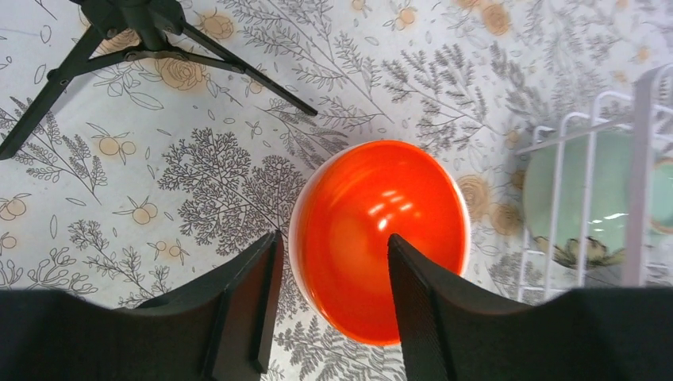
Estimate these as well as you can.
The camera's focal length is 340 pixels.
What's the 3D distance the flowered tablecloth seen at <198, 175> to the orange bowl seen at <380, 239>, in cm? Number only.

12.6

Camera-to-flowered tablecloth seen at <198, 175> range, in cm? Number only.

22.6

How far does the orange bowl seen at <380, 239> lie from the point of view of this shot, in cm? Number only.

21.0

